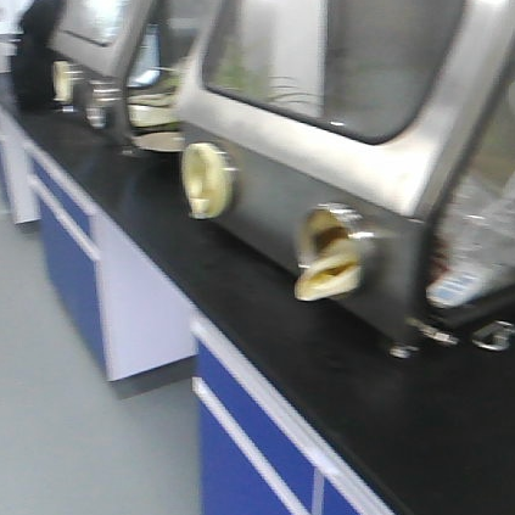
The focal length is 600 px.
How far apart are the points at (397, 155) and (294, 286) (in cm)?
27.6
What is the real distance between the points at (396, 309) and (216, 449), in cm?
48.9
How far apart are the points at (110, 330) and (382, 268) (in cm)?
120.6
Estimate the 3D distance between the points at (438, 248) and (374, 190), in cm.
25.0
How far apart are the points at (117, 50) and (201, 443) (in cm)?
115.7
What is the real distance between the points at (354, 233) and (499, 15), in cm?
34.1
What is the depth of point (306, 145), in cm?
94.0
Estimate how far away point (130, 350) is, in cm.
195.3
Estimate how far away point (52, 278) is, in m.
2.15
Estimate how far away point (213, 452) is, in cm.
116.0
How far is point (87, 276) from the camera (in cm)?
179.4
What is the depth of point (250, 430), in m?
1.00
